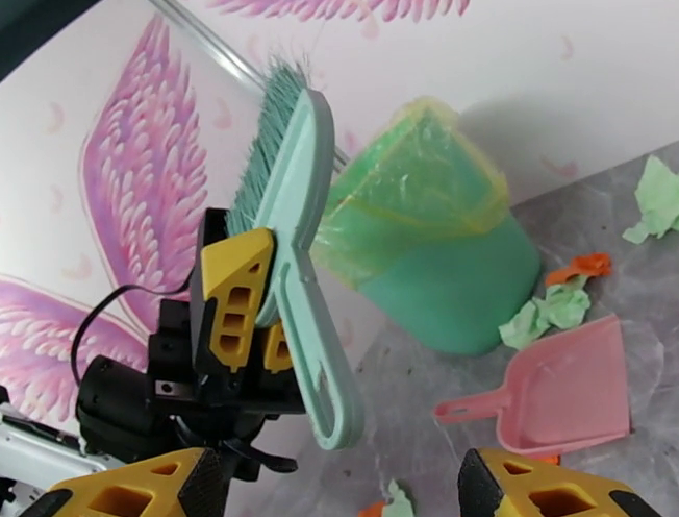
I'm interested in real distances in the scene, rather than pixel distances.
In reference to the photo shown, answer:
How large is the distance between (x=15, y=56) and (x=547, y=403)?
326.0 centimetres

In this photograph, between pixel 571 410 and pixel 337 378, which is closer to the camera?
pixel 337 378

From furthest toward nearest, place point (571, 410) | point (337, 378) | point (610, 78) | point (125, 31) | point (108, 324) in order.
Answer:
point (125, 31) → point (108, 324) → point (610, 78) → point (571, 410) → point (337, 378)

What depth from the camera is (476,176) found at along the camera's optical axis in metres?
0.479

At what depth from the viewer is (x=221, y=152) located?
0.826m

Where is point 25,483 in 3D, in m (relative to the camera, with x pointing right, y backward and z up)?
(-0.309, -0.297, -0.223)

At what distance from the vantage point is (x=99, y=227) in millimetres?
695

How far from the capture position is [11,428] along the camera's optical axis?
0.898ft

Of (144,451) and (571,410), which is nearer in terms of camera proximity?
(144,451)

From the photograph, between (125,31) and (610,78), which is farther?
(125,31)

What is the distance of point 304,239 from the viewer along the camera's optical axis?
0.573 feet

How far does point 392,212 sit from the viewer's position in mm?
444

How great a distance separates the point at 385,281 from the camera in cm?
48.7

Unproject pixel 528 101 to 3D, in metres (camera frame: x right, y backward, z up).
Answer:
(0.277, -0.571, 0.228)

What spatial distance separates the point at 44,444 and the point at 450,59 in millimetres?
692

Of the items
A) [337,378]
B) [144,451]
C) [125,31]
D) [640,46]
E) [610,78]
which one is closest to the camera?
[337,378]

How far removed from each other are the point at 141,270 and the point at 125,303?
0.066 metres

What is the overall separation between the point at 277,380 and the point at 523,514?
0.161m

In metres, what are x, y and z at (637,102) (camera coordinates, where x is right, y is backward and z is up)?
(0.400, -0.452, 0.206)

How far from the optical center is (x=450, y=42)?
573 mm

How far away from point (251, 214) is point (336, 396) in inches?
5.61

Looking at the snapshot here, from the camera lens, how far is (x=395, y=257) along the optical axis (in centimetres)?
46.2

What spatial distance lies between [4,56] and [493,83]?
9.989 feet
